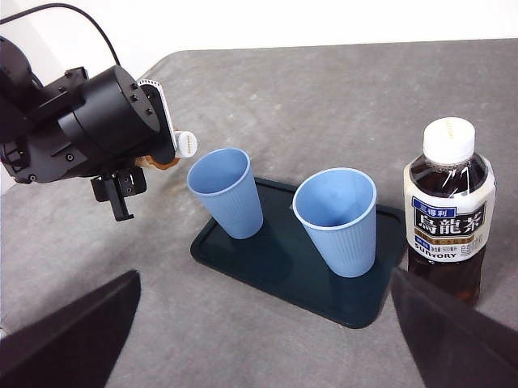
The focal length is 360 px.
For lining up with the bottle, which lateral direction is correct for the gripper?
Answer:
right
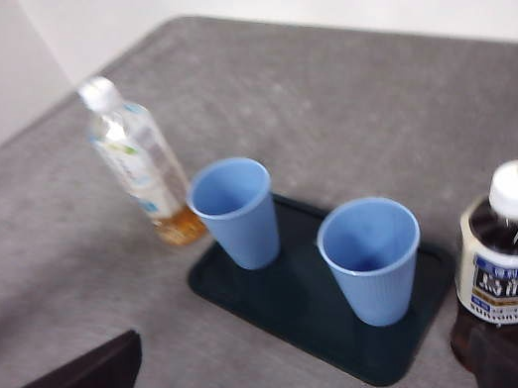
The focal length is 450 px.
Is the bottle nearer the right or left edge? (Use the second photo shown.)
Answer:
left
